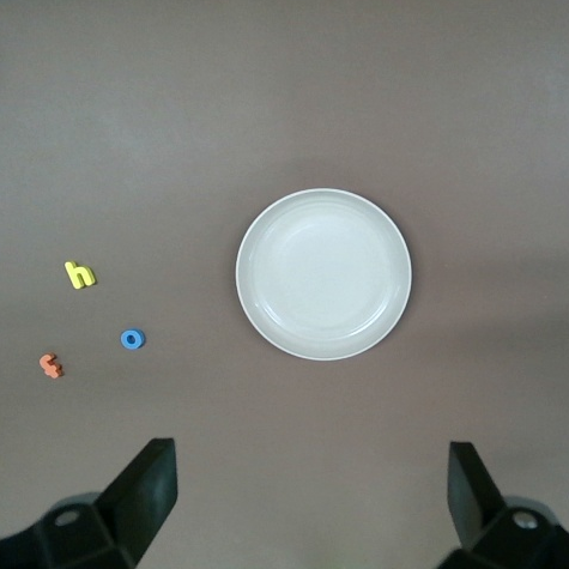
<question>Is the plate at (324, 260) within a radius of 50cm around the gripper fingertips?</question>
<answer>Yes.</answer>
